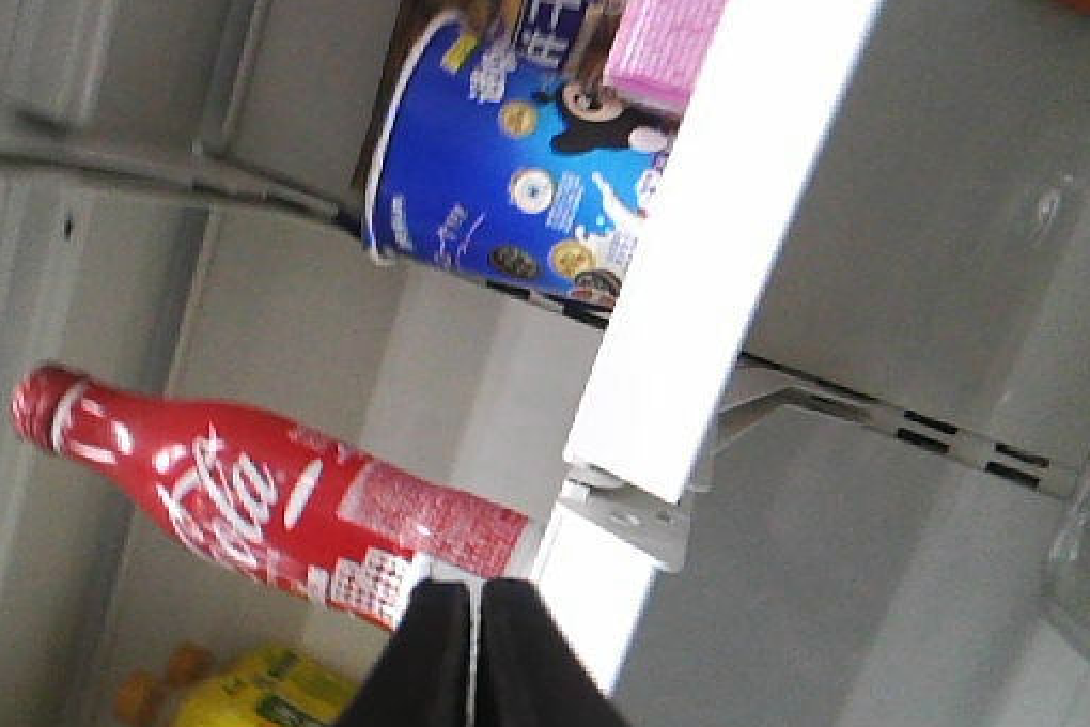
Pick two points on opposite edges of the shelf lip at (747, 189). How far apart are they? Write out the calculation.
Actual span ~ 3.0 cm
Opposite edges: (672, 159), (793, 208)
Span in the image = sqrt((793 - 672)**2 + (208 - 159)**2) = 131 px
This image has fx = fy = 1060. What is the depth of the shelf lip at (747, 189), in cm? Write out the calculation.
Distance from the camera = focal length * actual span / span in the image = 1060 * 3.0 / 131 = 24.3 cm
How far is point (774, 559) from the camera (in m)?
0.621
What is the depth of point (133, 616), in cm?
71.7
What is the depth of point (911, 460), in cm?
59.1
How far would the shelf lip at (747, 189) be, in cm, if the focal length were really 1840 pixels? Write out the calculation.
Distance from the camera = focal length * actual span / span in the image = 1840 * 3.0 / 131 = 42.1 cm
